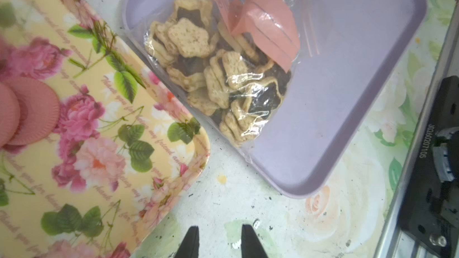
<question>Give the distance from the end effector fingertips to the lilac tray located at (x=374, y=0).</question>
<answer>30.4 cm.</answer>
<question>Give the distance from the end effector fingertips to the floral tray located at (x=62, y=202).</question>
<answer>11.6 cm.</answer>
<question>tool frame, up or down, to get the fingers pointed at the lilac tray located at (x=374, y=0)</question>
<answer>Up.</answer>
